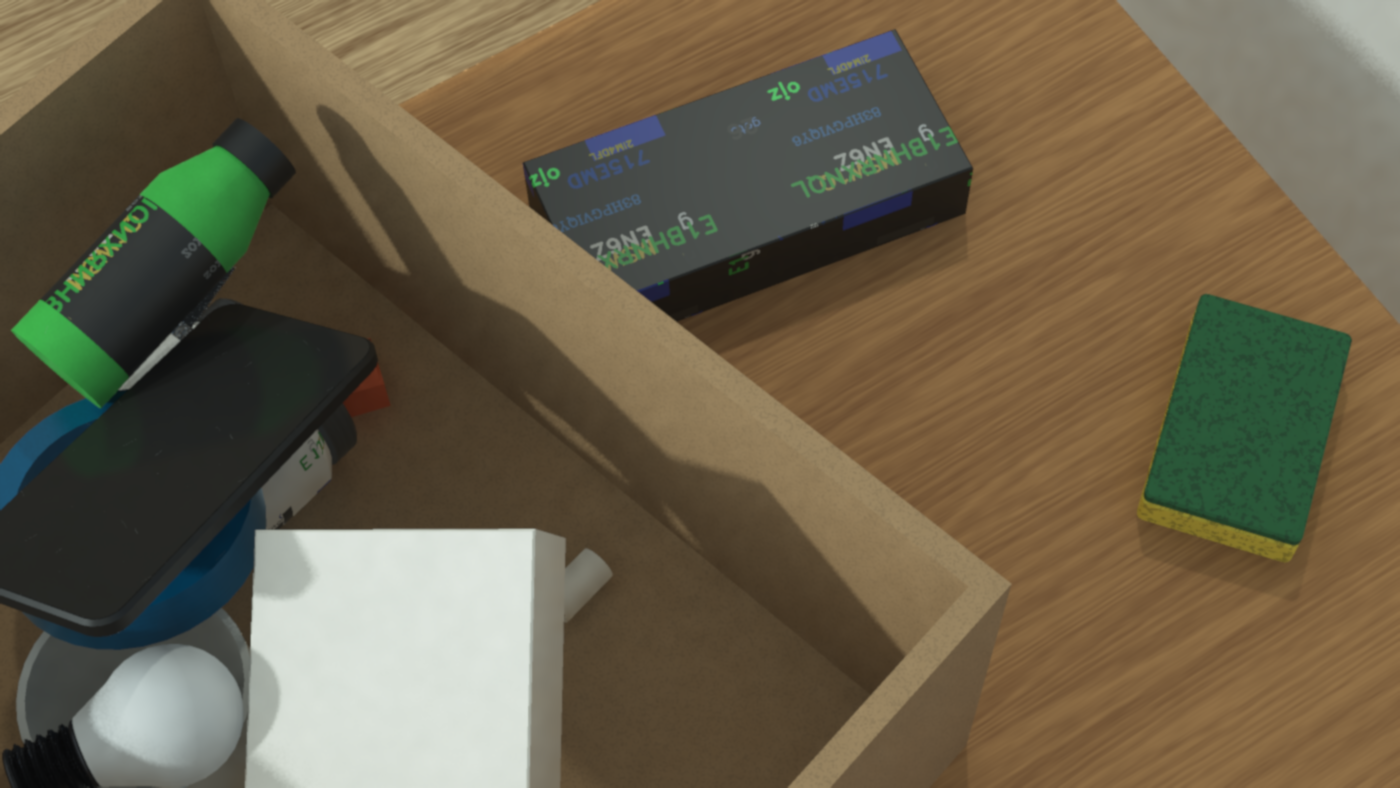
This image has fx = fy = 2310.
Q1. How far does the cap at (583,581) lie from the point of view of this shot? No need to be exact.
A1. 93 cm.

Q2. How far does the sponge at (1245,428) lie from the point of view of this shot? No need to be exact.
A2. 95 cm.

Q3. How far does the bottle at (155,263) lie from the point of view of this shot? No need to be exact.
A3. 84 cm.

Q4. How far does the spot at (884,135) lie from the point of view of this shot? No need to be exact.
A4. 100 cm.

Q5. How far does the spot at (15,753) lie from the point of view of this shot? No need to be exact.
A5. 79 cm.

